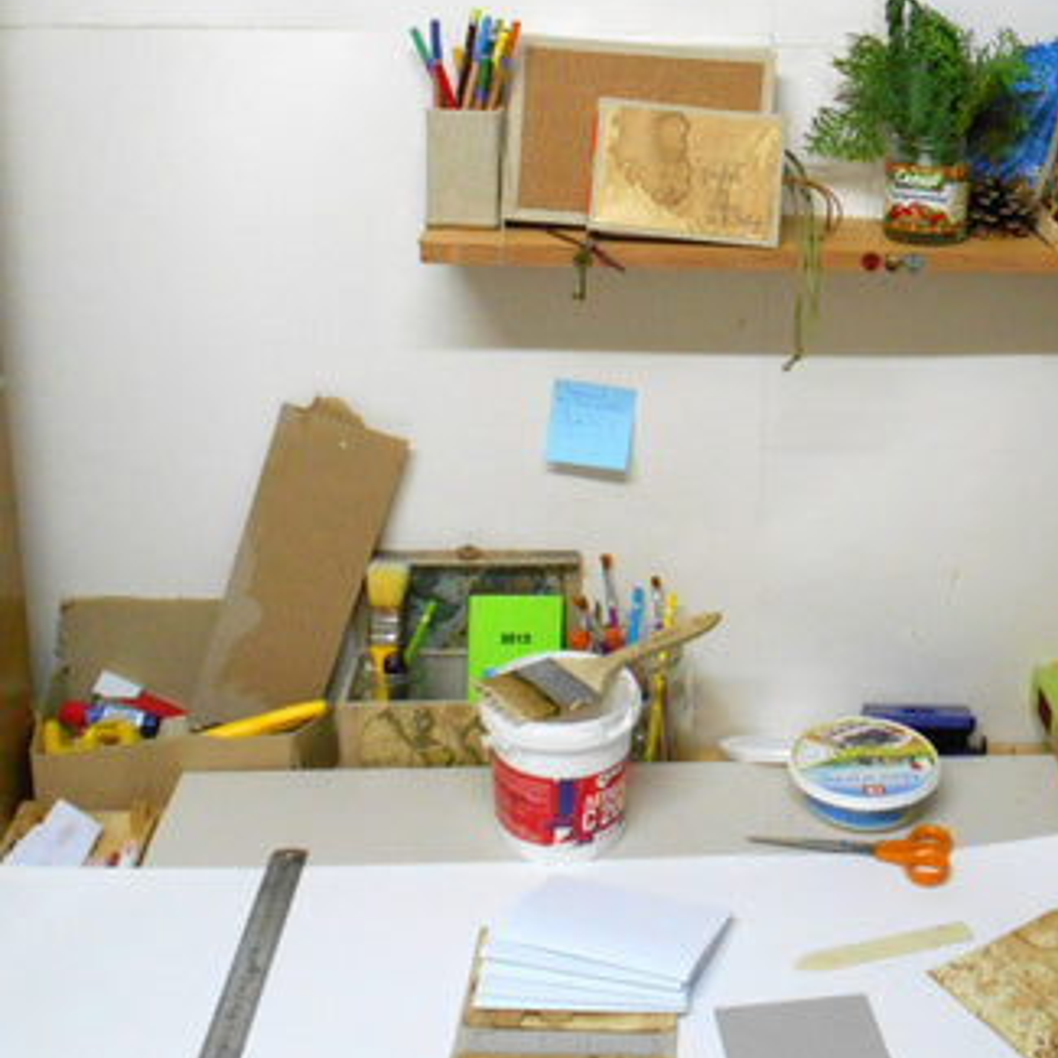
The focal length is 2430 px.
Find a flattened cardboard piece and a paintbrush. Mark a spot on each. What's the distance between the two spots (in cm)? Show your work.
Flattened cardboard piece: at (297, 561), depth: about 237.0 cm
Paintbrush: at (577, 675), depth: about 216.4 cm
Difference in the image plane: about 29.6 cm
Depth difference = 237.0 - 216.4 = 20.6 cm
Total distance = sqrt(difference in the image plane^2 + depth difference^2) = sqrt(29.6^2 + 20.6^2) = 36.1 cm
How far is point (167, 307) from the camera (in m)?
2.349
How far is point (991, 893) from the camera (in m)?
2.115
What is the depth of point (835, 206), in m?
2.356
